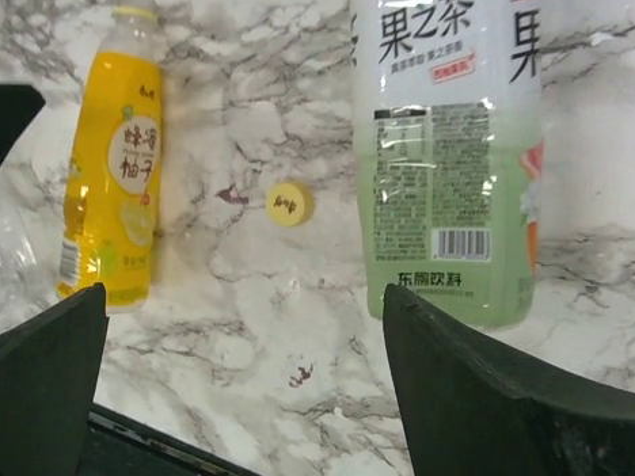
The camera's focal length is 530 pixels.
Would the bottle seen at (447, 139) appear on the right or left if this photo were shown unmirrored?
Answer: right
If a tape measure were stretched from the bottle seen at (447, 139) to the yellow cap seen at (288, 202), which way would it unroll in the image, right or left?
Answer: left
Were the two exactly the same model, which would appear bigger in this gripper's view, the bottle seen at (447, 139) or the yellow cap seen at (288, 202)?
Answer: the bottle
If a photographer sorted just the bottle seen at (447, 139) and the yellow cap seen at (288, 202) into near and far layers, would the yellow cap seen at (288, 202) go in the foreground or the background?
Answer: the background
